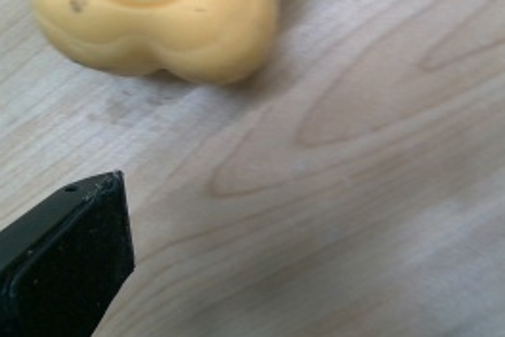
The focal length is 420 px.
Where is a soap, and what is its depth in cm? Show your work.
Position in the image: (165, 8)
Edges: (35, 17), (278, 17)
Size in pixels = 278 - 35 = 243 px
Real size ≈ 4.9 cm
Depth = focal length · real size / size in pixels = 420 · 4.9 / 243 = 8.5 cm
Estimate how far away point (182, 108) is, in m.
0.114
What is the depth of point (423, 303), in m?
0.118
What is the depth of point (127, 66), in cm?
9.0
